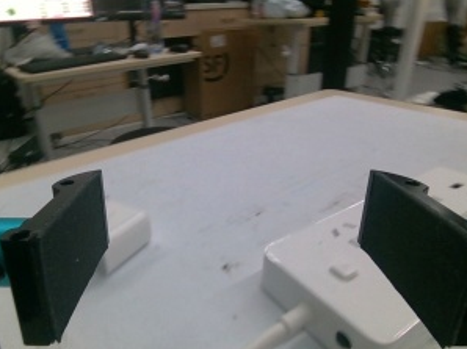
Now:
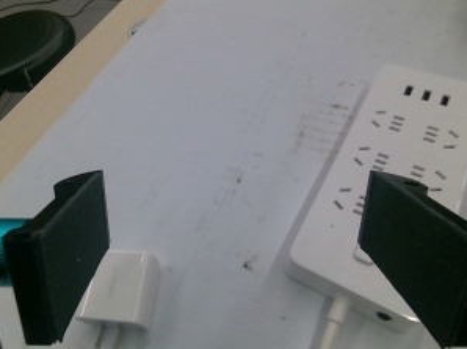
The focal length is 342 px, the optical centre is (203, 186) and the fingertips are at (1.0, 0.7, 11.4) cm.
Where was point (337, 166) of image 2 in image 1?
[351, 210]
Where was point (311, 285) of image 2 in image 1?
[277, 297]
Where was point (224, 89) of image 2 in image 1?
[282, 163]
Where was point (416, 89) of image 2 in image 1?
[464, 187]
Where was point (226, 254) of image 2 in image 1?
[213, 253]
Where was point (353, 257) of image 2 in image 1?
[330, 269]
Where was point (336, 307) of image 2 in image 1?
[292, 310]
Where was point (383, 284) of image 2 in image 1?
[355, 298]
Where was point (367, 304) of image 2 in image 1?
[327, 316]
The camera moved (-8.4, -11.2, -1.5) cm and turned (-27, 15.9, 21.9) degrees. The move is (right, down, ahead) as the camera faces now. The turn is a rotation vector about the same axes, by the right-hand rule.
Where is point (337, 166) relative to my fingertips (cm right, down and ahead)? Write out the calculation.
Same point in image 1: (351, 210)
Lens distortion: small
With the camera's turn undone = (351, 210) rotated by (27, -15.9, -21.9) degrees = (225, 5)
Parallax in y = 5 - 166 = -161 px
Pixels from centre = 5 - 186 = -181 px
Depth = (focal length * move down - pixels from centre * move ahead) / parallax = (342 * (-11.2) - (-181) * (-1.5)) / (-161) = (-3830.4 - 271.5) / (-161) = -4101.9 / (-161) = 25.5 cm
Right of the camera = (x - centre x) * depth / focal length = (337 - 203) * 25.5 / 342 = 10.0 cm
Down from the camera = (y - centre y) * depth / focal length = (166 - 186) * 25.5 / 342 = -1.5 cm
Offset = (right, down, depth) - fingertips = (10.0, -1.5, 25.5) - (1.0, 0.7, 11.4) = (9.0, -2.2, 14.1) cm
Would the fingertips close on that exact spot? no
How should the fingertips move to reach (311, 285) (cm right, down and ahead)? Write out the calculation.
Same point in image 1: (277, 297)
Lens distortion: small
With the camera's turn undone = (277, 297) rotated by (27, -15.9, -21.9) degrees = (185, 118)
Parallax in y = 118 - 285 = -167 px
Pixels from centre = 118 - 186 = -68 px
Depth = (focal length * move down - pixels from centre * move ahead) / parallax = (342 * (-11.2) - (-68) * (-1.5)) / (-167) = (-3830.4 - 102) / (-167) = -3932.4 / (-167) = 23.5 cm
Right of the camera = (x - centre x) * depth / focal length = (311 - 203) * 23.5 / 342 = 7.4 cm
Down from the camera = (y - centre y) * depth / focal length = (285 - 186) * 23.5 / 342 = 6.8 cm
Offset = (right, down, depth) - fingertips = (7.4, 6.8, 23.5) - (1.0, 0.7, 11.4) = (6.4, 6.1, 12.1) cm
Would the fingertips close on that exact spot? no
